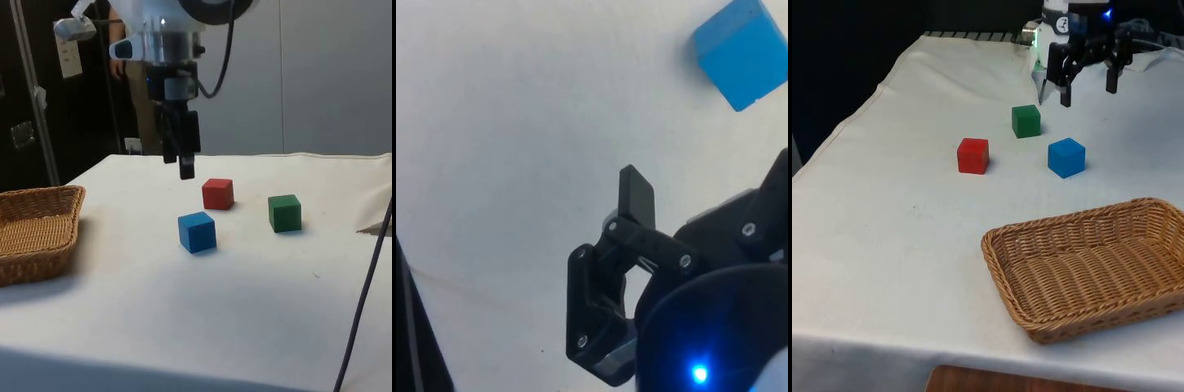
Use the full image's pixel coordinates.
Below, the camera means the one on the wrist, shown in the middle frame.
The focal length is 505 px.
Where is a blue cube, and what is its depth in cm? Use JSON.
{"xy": [744, 48], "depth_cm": 31.9}
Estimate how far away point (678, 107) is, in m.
0.403
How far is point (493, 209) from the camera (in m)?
0.473
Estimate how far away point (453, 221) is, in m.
0.483
